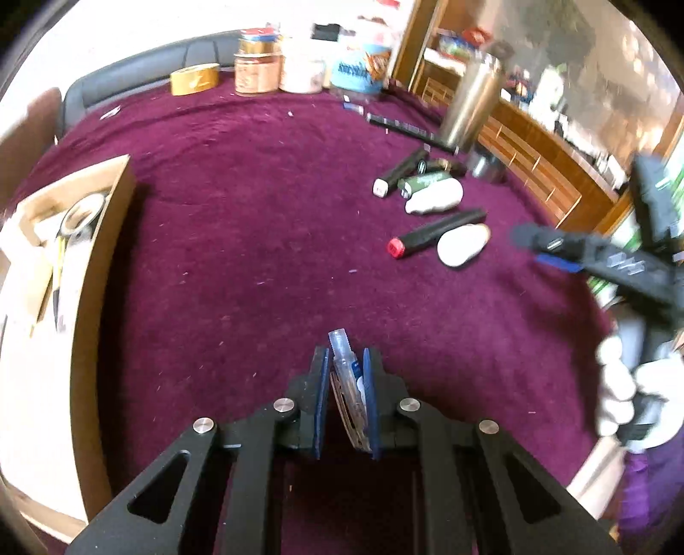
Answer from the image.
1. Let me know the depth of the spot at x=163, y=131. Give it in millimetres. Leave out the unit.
254
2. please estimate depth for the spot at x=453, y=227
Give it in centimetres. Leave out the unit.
22
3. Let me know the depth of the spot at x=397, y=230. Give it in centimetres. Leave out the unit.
22
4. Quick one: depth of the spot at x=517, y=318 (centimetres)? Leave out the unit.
20
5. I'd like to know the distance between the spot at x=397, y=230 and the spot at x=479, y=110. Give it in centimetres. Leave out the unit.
29
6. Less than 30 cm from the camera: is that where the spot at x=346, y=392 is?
yes
